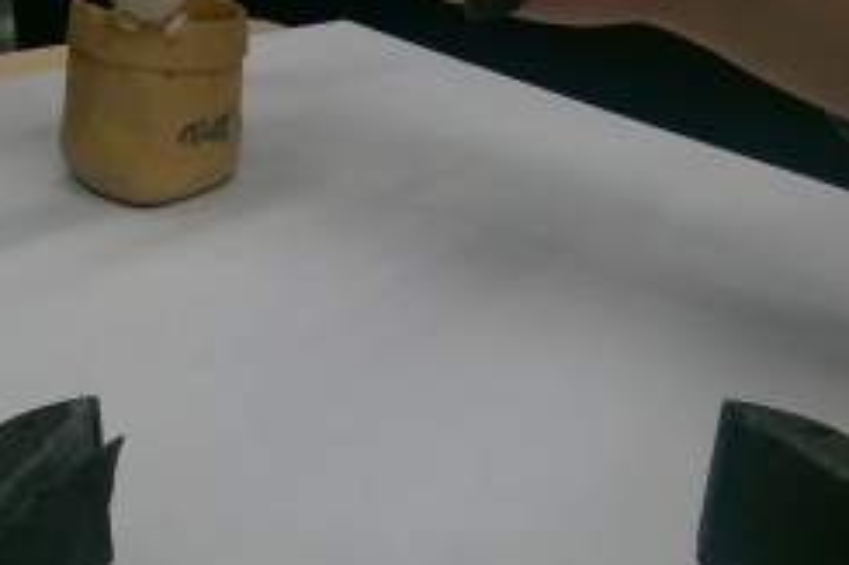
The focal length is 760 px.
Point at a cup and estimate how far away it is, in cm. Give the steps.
Pixel: (150, 109)
Edges: (67, 91), (240, 91)
Span in the image = 240 − 67 = 173 px
Actual span ≈ 7.4 cm
Depth = focal length × actual span ÷ span in the image = 760 × 7.4 ÷ 173 = 32.5 cm
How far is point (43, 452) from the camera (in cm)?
8.0
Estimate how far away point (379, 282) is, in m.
0.322
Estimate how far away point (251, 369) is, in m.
0.262
